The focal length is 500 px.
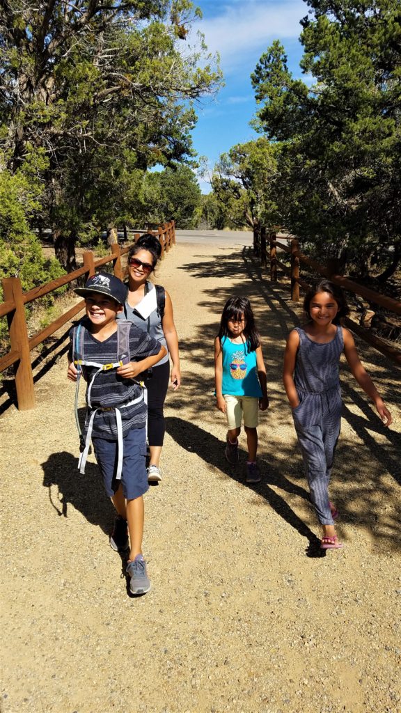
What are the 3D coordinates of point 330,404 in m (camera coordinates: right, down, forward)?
(0.74, 0.27, 2.83)

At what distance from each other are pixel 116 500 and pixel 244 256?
645 inches

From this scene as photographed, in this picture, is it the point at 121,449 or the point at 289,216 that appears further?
the point at 289,216

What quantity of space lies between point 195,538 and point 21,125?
8930 millimetres

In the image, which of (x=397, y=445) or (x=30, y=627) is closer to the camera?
(x=30, y=627)

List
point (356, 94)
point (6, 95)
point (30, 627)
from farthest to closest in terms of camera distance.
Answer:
point (6, 95) → point (356, 94) → point (30, 627)

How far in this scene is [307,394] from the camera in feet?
9.33

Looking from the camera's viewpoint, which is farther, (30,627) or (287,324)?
(287,324)

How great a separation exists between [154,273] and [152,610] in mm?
10807

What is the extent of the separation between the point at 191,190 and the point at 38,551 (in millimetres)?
51335

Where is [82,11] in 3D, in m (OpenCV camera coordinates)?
(-2.49, -7.29, 10.54)

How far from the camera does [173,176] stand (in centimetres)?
5000

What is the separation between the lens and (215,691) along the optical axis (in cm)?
212

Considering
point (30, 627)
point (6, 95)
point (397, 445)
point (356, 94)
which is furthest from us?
point (6, 95)

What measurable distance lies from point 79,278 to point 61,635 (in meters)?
9.70

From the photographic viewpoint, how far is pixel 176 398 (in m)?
5.41

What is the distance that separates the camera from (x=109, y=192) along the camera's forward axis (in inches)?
554

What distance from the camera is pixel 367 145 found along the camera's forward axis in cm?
788

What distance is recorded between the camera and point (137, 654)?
2.29m

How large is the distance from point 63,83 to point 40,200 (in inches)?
90.9

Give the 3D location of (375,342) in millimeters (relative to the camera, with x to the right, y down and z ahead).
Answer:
(1722, -134, 4906)

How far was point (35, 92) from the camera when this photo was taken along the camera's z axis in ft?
32.2

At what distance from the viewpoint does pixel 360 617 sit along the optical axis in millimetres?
2471
